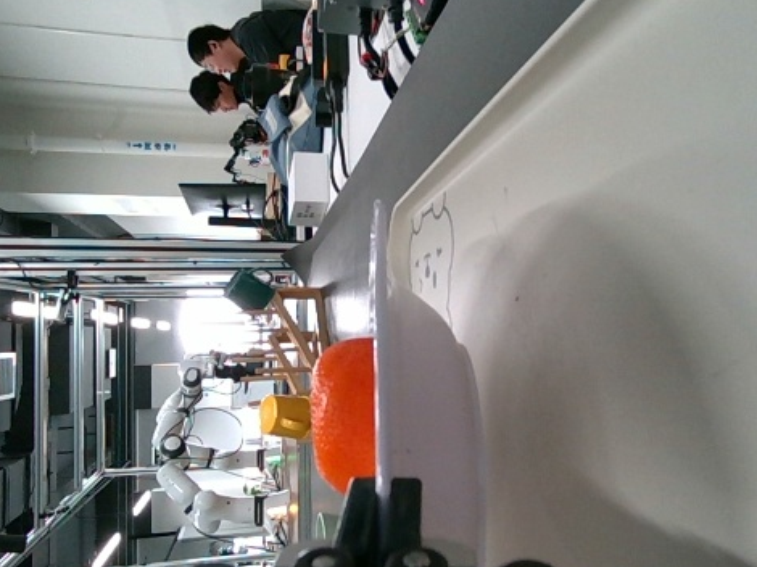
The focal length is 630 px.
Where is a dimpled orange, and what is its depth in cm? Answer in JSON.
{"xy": [342, 374], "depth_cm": 23.3}
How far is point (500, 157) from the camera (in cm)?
27.7
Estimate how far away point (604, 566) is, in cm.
19.1
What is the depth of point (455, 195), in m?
0.341
